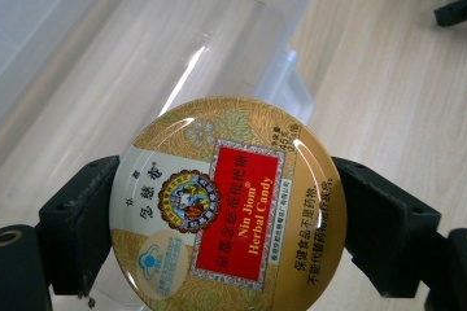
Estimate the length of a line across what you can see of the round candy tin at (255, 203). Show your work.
Physical span ≈ 6.5 cm
Edge pixels: (110, 203), (344, 203)
Apparent span = 344 - 110 = 234 px
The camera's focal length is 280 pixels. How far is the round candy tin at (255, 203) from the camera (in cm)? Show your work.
Distance = focal length × physical span / apparent span = 280 × 6.5 / 234 = 7.8 cm
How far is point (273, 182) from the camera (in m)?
0.077
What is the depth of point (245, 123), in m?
0.078
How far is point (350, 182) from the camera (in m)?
0.083
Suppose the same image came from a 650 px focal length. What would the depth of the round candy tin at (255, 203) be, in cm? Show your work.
Distance = focal length × physical span / apparent span = 650 × 6.5 / 234 = 18.1 cm
